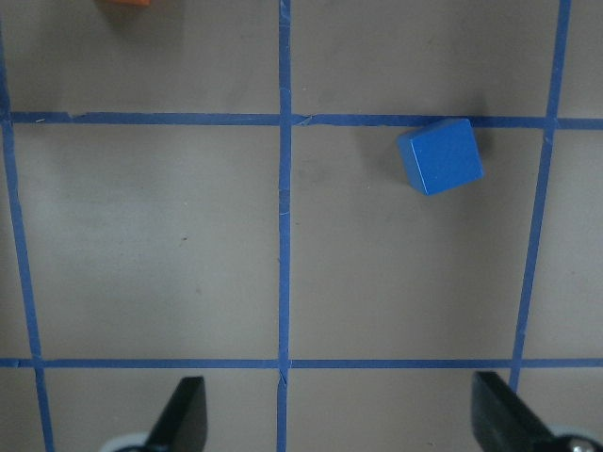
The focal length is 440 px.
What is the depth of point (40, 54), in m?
0.37
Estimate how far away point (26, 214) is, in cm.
40.3
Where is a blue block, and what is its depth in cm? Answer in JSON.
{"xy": [438, 153], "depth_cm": 34.7}
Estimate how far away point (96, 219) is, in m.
0.41
